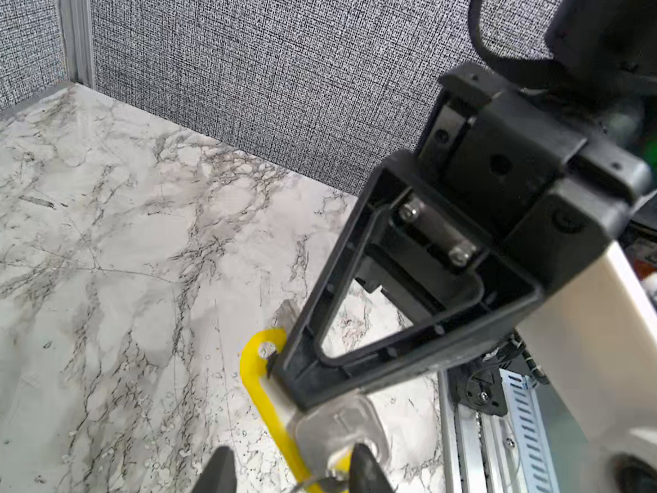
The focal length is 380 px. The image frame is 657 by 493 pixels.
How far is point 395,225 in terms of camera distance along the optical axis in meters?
0.135

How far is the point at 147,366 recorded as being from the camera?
0.365m

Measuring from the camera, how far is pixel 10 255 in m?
0.388

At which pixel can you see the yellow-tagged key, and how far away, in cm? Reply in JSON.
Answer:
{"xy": [255, 382], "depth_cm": 11.0}

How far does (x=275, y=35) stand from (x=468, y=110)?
61.3 centimetres

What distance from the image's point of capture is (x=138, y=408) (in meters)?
0.336

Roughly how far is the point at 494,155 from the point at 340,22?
1.951ft

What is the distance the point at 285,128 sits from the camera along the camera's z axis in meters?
0.741

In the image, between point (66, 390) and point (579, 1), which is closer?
point (579, 1)

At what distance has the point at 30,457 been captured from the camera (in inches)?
11.05

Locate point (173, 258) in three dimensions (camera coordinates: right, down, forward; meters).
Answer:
(-0.201, 0.016, 0.467)

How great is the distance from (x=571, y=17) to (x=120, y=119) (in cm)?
67.2

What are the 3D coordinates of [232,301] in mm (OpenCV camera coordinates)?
(-120, 64, 456)

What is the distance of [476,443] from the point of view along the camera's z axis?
44.7cm

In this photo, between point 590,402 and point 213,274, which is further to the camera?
point 213,274

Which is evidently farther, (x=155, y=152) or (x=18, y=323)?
(x=155, y=152)

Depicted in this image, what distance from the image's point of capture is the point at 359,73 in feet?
2.201

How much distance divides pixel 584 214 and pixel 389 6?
0.609 meters
